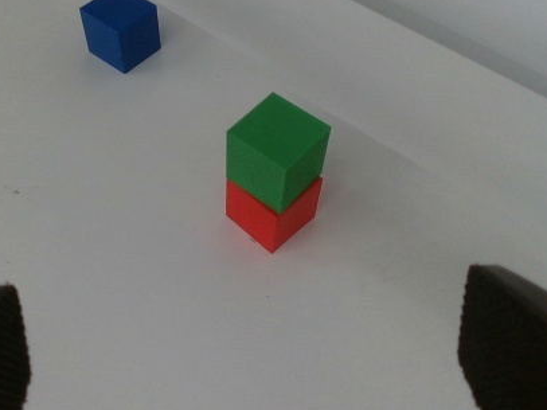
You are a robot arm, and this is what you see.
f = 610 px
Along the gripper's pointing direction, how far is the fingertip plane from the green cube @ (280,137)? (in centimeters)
27.0 cm
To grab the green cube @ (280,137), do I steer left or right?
Right
